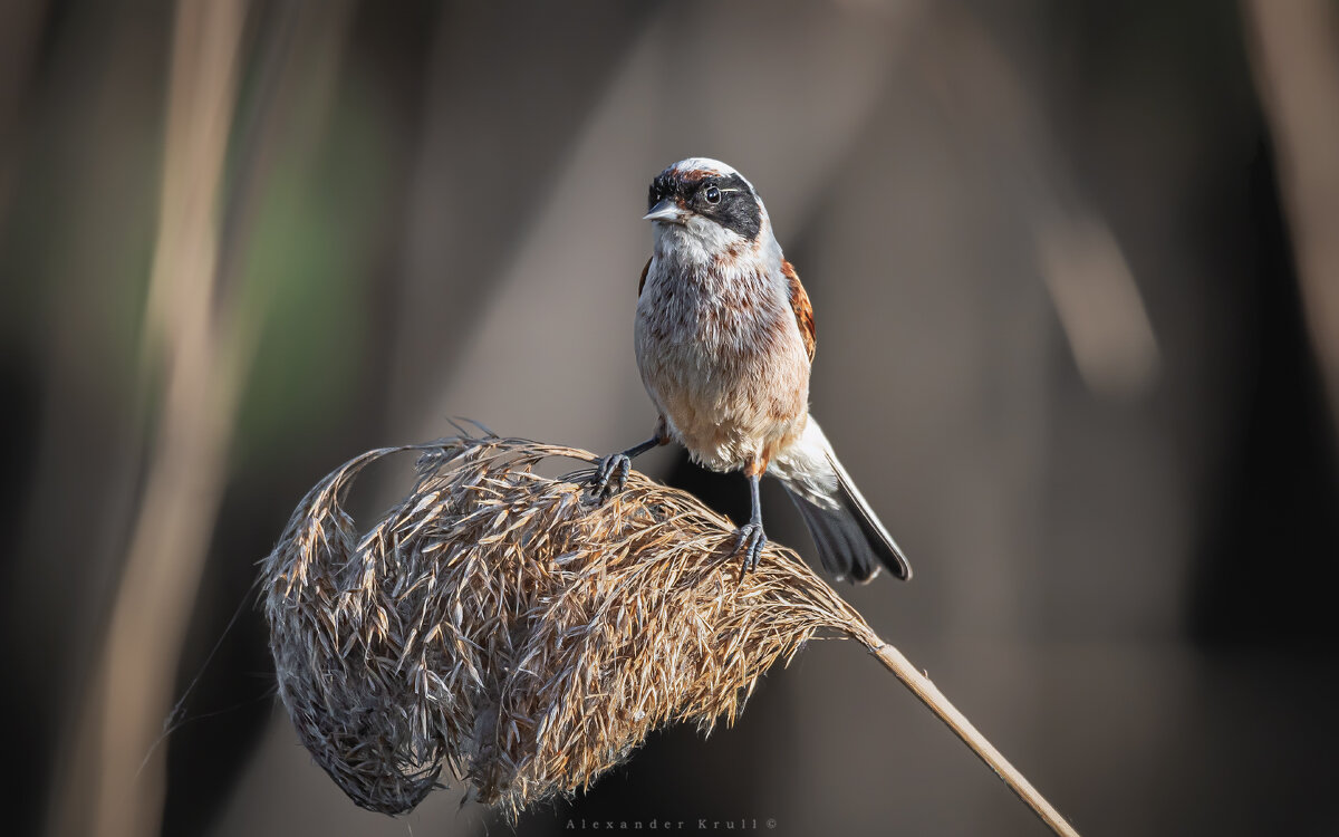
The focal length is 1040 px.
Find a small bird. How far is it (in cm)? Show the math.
Location: (742, 366)
Edge pixels: (665, 169), (838, 578)
Apparent span = √((838 − 665)² + (578 − 169)²) = 444 px
Real span ≈ 9.9 cm
Depth = focal length × real span ÷ apparent span = 1040 × 9.9 ÷ 444 = 23.2 cm
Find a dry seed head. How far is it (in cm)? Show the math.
Location: (520, 624)
Edge pixels: (273, 641), (841, 603)
Apparent span = √((841 − 273)² + (641 − 603)²) = 569 px
Real span ≈ 9.6 cm
Depth = focal length × real span ÷ apparent span = 1040 × 9.6 ÷ 569 = 17.5 cm
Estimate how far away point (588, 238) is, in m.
0.278
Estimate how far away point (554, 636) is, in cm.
17.2
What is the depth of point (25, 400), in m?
0.270
